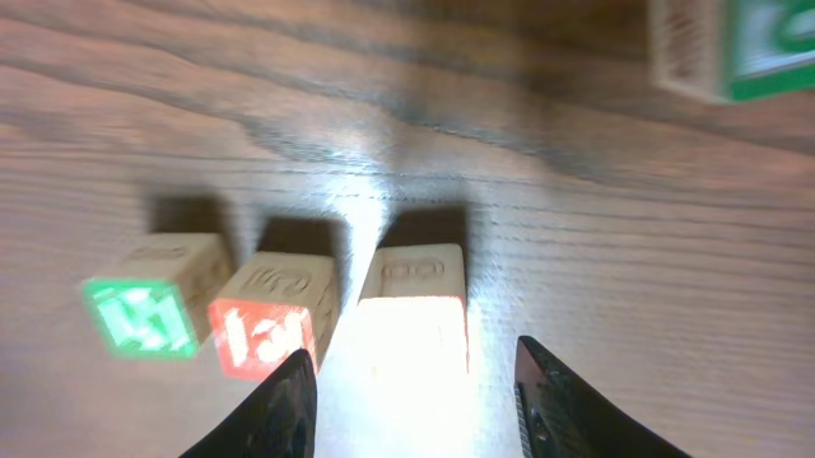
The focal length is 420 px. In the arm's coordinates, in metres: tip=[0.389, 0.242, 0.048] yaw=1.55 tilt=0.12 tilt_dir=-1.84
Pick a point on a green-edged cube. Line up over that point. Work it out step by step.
Green-edged cube: pixel (734, 45)
Where the gripper would land: (412, 321)
Offset right in the picture ≈ 0.062 m
Offset up in the picture ≈ 0.070 m
Picture right, in the arm's axes = (cos(yaw), sin(yaw)) = (cos(1.55), sin(1.55)) = (0.021, 1.000)
Picture up, in the arm's axes = (-sin(yaw), cos(yaw)) = (-1.000, 0.021)
Move = offset right × picture right + offset up × picture up = 0.062 × (0.021, 1.000) + 0.070 × (-1.000, 0.021) = (-0.069, 0.063) m
Goal = tip + move = (0.389, 0.242) + (-0.069, 0.063) = (0.320, 0.305) m
Length of the move = √((-0.069)² + 0.063²) = 0.093 m
Already lined up (within 0.02 m)? 0.093 ≥ 0.02, so no
